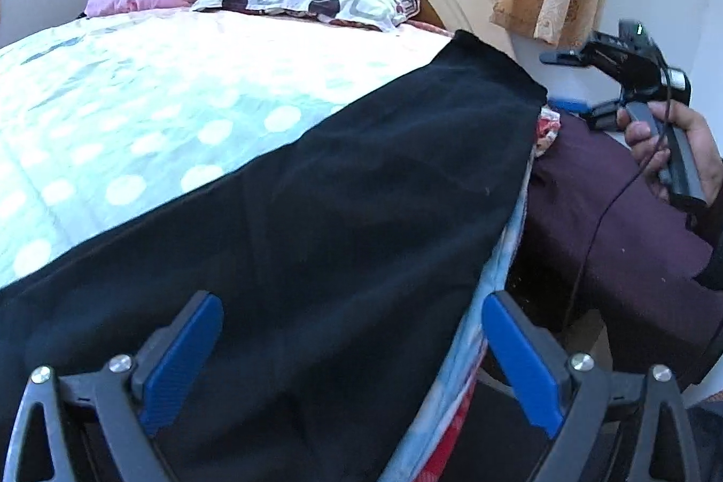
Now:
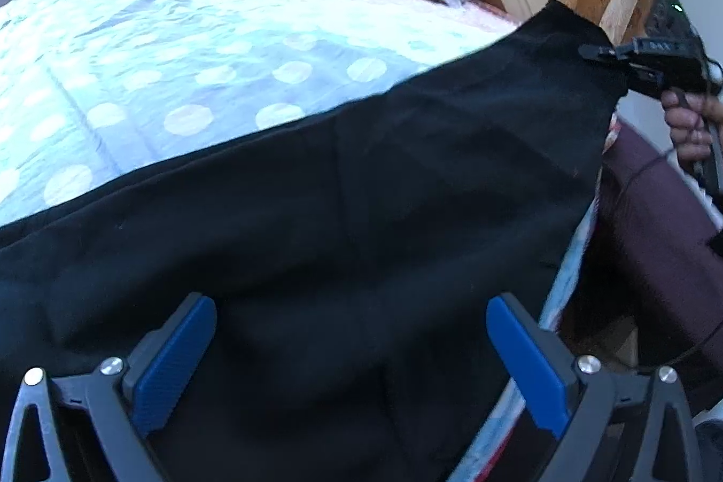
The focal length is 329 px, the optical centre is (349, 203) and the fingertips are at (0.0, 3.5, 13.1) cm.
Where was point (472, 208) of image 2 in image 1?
[373, 243]
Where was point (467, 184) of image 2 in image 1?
[368, 220]
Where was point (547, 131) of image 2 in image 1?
[457, 155]
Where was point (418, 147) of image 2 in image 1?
[322, 189]
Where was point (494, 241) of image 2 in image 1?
[395, 272]
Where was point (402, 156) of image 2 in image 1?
[303, 204]
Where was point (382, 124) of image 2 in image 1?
[290, 172]
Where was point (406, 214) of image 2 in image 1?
[308, 257]
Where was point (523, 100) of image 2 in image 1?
[432, 126]
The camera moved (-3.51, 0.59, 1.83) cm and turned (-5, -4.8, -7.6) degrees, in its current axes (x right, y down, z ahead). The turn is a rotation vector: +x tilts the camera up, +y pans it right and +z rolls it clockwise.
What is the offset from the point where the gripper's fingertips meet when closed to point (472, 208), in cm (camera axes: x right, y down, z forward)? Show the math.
Match in image 1: (373, 243)
Lens distortion: too large to triangulate
Estimated depth ≈ 15.7 cm
Right of the camera ≈ 6.2 cm
Down from the camera ≈ 0.2 cm
Offset = (right, down, depth) - fingertips = (6.2, 0.2, 15.7) - (0.0, 3.5, 13.1) = (6.2, -3.3, 2.6) cm
Would the fingertips close on that exact spot? no
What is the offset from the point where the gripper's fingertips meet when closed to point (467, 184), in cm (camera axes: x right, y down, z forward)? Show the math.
Match in image 1: (368, 220)
Lens distortion: small
Corrected for the turn = (368, 220) rotated by (5, 4.8, 7.6) degrees = (395, 196)
Disparity in x = 395 - 467 = -72 px
Pixels from centre = 395 - 349 = 46 px
Depth = (focal length * move right - pixels from centre * move ahead) / disparity = (329 * (-3.51) - 46 * 1.83) / (-72) = (-1154.79 - 84.18) / (-72) = -1238.97 / (-72) = 17.2 cm
Right of the camera ≈ 6.4 cm
Down from the camera ≈ -1.1 cm
Offset = (right, down, depth) - fingertips = (6.4, -1.1, 17.2) - (0.0, 3.5, 13.1) = (6.4, -4.6, 4.1) cm
Would the fingertips close on that exact spot? no
